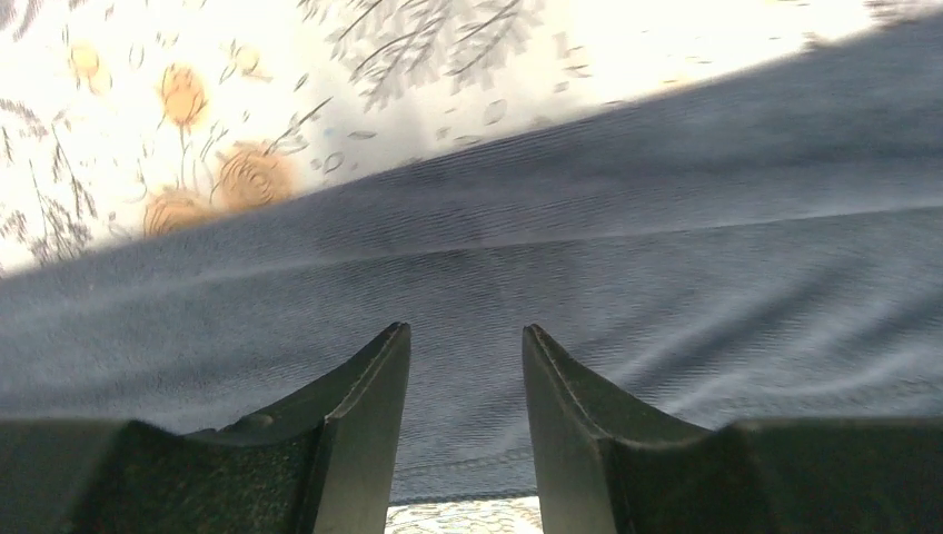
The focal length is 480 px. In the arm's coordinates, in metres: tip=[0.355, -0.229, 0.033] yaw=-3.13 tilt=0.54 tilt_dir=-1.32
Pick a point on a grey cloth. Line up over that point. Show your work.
Grey cloth: pixel (705, 227)
Going straight down, the gripper lands at: (479, 295)
Error right in the picture ≈ 0.075 m
Error up in the picture ≈ 0.029 m
Picture right, in the arm's axes = (cos(yaw), sin(yaw)) = (cos(-3.13), sin(-3.13)) = (-1.000, -0.012)
Picture up, in the arm's axes = (-sin(yaw), cos(yaw)) = (0.012, -1.000)
Move = error right × picture right + error up × picture up = 0.075 × (-1.000, -0.012) + 0.029 × (0.012, -1.000) = (-0.075, -0.030) m
Goal = tip + move = (0.355, -0.229) + (-0.075, -0.030) = (0.280, -0.259) m
Length of the move = √((-0.075)² + (-0.030)²) = 0.081 m
Lined up to begin with (within 0.02 m)? 0.081 ≥ 0.02, so no
